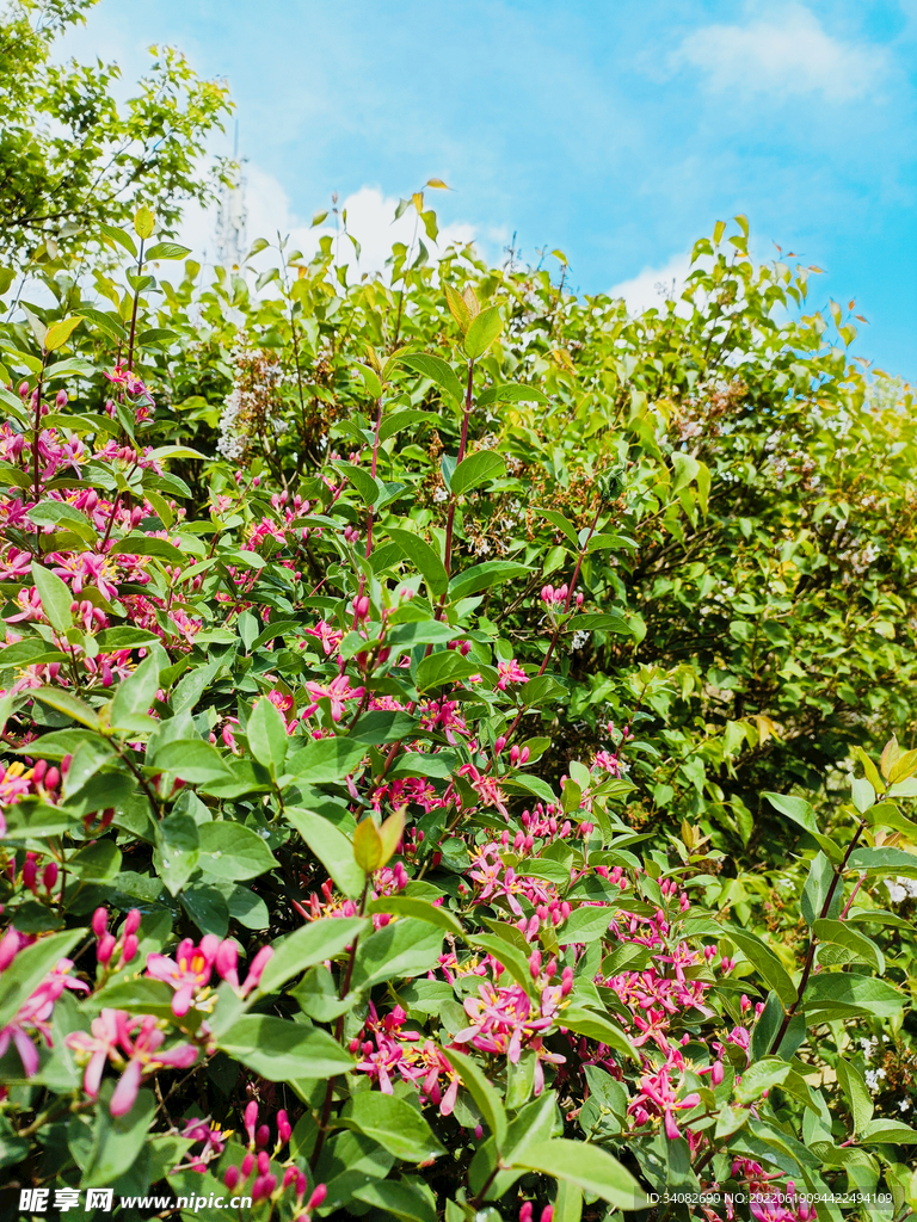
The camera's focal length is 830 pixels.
The width across the pink flower at <185, 970> works out to 2.2 cm.
Width-wise, the green leaf at <284, 1049> comes in at 2.0 cm.
The longest visible dimension of the green leaf at <284, 1049> is 4.5 cm.
In the real scene, the green leaf at <284, 1049> and the pink flower at <185, 970> are separated by 4.6 cm, point to point.
